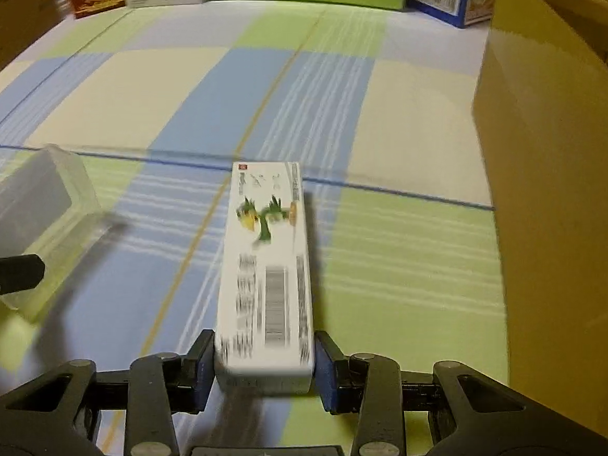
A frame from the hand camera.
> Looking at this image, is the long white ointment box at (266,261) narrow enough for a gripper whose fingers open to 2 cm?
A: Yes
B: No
B
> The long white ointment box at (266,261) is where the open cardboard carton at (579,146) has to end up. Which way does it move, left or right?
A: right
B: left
B
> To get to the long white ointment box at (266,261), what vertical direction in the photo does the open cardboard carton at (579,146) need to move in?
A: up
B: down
B
